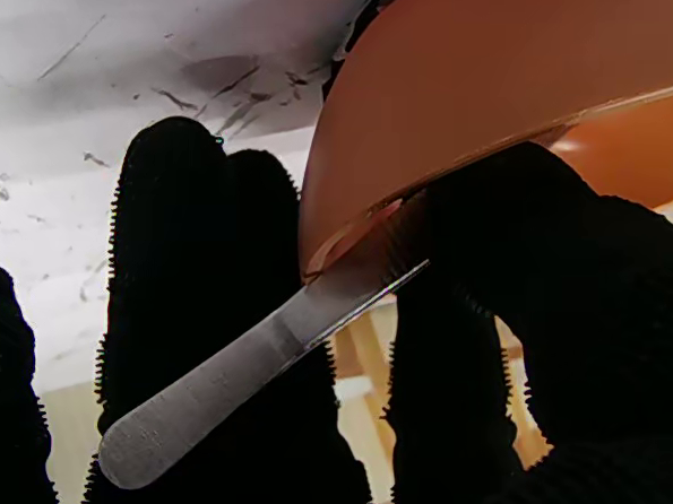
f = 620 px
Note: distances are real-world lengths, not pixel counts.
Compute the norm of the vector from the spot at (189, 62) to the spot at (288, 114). Around 3.1 cm
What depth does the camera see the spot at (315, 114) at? Around 13.8 cm
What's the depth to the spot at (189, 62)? Around 10.8 cm
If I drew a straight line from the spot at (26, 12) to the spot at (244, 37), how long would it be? Around 3.4 cm
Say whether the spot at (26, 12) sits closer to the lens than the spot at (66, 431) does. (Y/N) Y
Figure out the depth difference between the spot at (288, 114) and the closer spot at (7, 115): Around 2.6 cm
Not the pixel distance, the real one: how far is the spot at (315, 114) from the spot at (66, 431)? Around 47.8 cm
